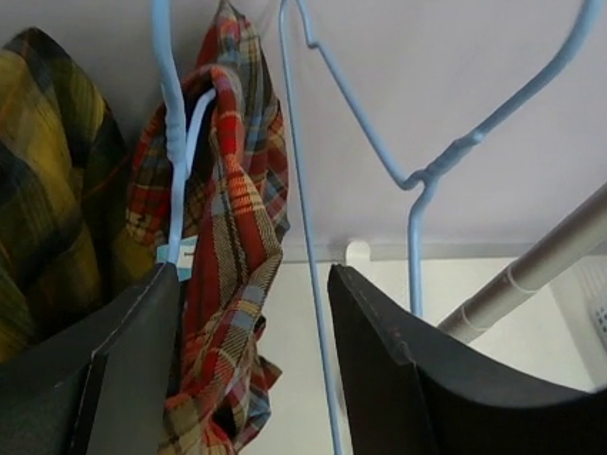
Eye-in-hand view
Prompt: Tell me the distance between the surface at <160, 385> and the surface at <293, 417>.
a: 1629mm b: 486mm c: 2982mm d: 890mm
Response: b

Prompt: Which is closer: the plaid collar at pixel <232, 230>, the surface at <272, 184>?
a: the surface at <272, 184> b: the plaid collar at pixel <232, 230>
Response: b

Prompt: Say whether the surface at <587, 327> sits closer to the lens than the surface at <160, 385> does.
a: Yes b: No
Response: b

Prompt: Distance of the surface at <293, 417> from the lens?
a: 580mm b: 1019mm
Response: a

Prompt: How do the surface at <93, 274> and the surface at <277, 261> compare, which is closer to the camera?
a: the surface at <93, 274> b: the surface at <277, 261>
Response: b

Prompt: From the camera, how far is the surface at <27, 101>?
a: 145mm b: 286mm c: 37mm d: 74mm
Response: b

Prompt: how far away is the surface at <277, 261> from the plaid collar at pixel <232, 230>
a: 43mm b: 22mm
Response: b

